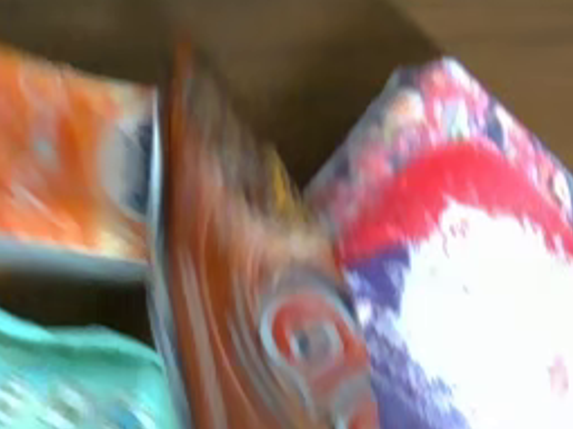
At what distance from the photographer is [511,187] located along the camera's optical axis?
0.219 metres

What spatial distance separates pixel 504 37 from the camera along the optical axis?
1.001 ft

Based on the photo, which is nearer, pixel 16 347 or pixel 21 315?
pixel 16 347

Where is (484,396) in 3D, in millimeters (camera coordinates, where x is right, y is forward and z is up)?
(56, 201, -51)

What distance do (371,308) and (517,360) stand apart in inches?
1.83

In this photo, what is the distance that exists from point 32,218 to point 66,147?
0.022 metres

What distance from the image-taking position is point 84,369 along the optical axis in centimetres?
18.3

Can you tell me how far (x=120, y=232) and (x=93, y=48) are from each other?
0.240ft

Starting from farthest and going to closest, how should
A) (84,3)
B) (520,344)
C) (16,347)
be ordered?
(84,3)
(520,344)
(16,347)

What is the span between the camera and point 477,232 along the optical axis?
0.208 meters

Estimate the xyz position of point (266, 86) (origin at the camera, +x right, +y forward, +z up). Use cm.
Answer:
(-0.7, 26.0, 4.4)

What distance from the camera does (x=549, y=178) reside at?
230mm

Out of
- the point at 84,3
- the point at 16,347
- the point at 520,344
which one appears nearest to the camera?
the point at 16,347

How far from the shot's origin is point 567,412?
8.50 inches

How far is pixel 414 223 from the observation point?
0.204 meters

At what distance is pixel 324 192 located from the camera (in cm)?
21.3

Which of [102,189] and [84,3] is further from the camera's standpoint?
[84,3]

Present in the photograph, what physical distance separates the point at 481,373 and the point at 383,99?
0.286 feet

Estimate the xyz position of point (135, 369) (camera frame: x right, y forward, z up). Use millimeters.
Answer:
(-38, 184, -40)

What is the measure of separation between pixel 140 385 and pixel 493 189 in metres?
0.115

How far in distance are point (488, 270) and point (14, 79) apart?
0.459ft

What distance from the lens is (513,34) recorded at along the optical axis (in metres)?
0.308
